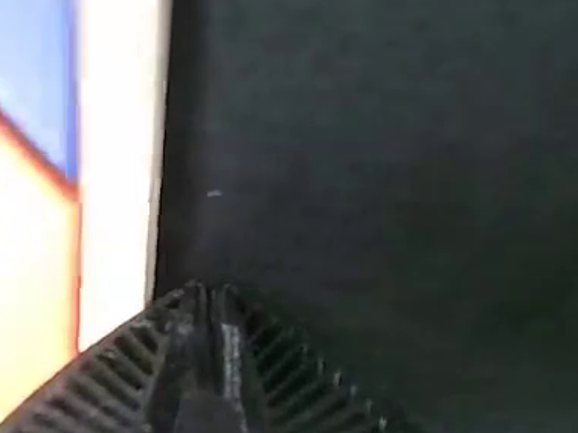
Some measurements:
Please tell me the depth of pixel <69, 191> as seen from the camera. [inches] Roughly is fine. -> It's about 4 inches away.
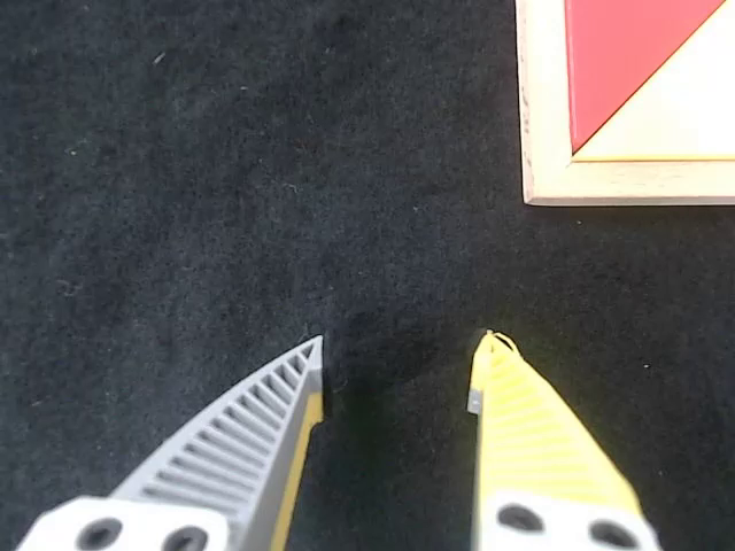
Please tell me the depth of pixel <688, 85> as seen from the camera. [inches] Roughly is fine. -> It's about 6 inches away.
